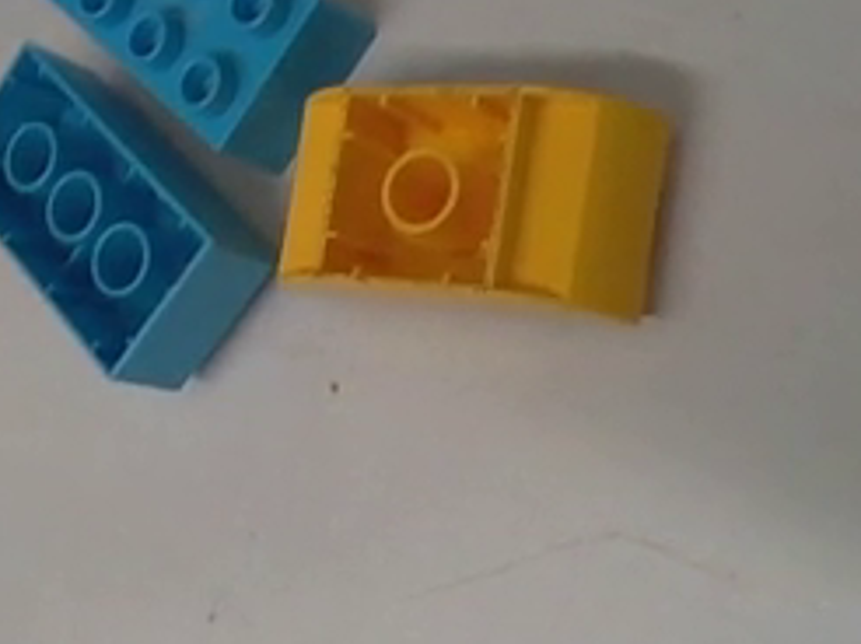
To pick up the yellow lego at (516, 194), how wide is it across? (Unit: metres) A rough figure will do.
0.03m.
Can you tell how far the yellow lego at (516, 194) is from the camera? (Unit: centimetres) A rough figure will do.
20cm.
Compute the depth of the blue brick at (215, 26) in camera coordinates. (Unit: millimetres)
240mm.
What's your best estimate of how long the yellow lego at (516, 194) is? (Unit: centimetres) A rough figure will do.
6cm.
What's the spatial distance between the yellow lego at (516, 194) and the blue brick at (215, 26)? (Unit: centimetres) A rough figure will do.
7cm.
